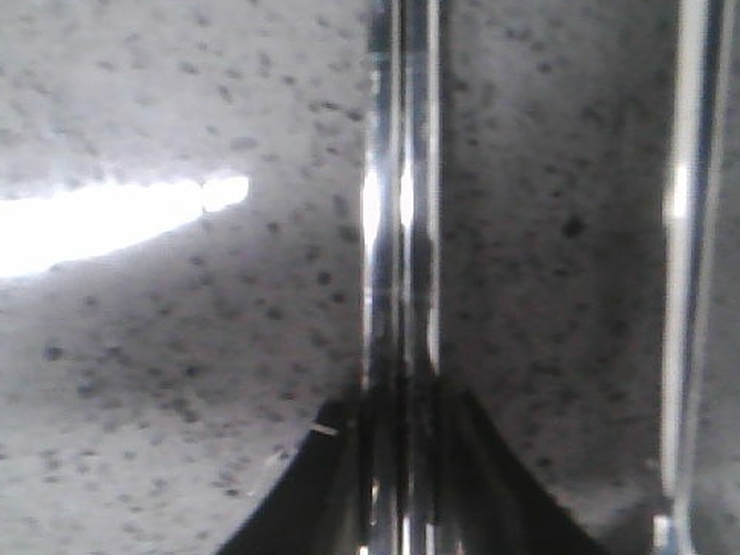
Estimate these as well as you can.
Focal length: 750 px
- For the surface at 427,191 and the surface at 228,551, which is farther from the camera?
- The surface at 427,191
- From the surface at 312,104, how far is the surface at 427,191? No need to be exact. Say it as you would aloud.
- Two centimetres
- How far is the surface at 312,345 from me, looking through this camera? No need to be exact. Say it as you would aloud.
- Twelve centimetres
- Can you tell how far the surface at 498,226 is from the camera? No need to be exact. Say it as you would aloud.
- Eleven centimetres
